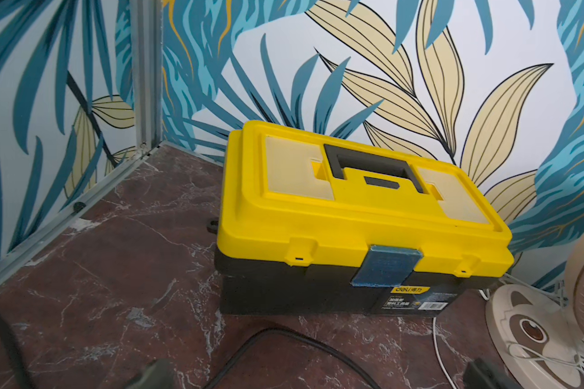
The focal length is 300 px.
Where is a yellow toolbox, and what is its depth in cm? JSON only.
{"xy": [356, 228], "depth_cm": 29.0}
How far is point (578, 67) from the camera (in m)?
0.417
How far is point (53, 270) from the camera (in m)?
0.336
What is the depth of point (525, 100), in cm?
45.0
